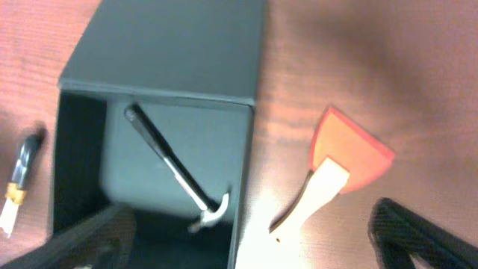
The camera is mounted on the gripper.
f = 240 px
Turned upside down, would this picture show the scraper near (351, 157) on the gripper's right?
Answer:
no
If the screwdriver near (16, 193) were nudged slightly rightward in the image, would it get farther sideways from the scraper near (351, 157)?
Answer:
no
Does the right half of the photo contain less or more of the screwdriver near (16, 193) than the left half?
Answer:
less
